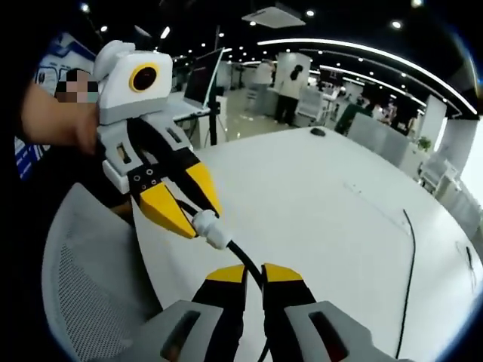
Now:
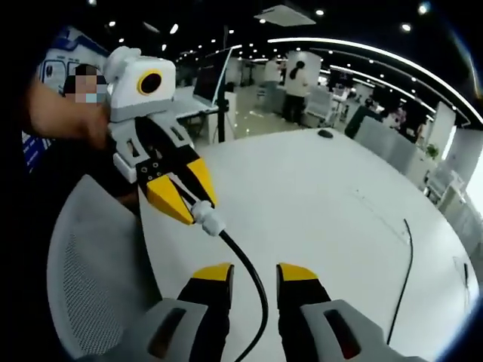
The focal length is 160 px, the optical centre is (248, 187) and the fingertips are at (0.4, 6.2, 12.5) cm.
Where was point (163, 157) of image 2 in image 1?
[158, 162]
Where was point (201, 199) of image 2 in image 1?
[203, 208]
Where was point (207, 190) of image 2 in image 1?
[209, 197]
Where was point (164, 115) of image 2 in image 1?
[159, 116]
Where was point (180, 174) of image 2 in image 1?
[178, 181]
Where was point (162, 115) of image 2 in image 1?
[157, 115]
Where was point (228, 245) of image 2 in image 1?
[234, 253]
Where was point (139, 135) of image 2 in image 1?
[132, 138]
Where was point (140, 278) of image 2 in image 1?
[138, 289]
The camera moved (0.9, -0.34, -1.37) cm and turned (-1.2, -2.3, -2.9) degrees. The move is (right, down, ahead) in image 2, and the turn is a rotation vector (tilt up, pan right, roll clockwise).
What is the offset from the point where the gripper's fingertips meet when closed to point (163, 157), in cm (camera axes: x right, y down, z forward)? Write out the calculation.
Match in image 1: (158, 162)
Lens distortion: too large to triangulate
Depth ≈ 14.8 cm
Right of the camera ≈ -8.9 cm
Down from the camera ≈ -3.2 cm
From the fingertips = (right, down, depth) − fingertips = (-8.9, -3.2, 14.8) − (0.4, 6.2, 12.5) = (-9.3, -9.4, 2.3) cm
Between the fingers? no
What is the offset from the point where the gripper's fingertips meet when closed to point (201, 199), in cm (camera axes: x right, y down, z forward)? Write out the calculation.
Match in image 1: (203, 208)
Lens distortion: small
Corrected for the turn = (203, 208) rotated by (1.2, 2.3, 2.9) degrees = (209, 202)
Parallax in x = 209 − 201 = 8 px, too small to triangulate
Depth ≈ 14.4 cm
Right of the camera ≈ -4.4 cm
Down from the camera ≈ 1.1 cm
From the fingertips = (right, down, depth) − fingertips = (-4.4, 1.1, 14.4) − (0.4, 6.2, 12.5) = (-4.8, -5.1, 1.9) cm
Between the fingers? no
